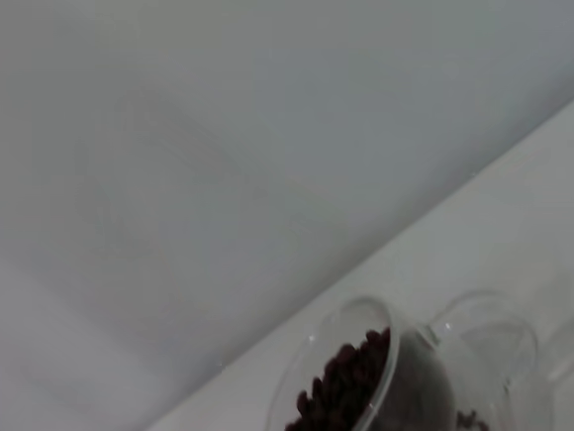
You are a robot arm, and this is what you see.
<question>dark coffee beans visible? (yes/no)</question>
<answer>Yes</answer>
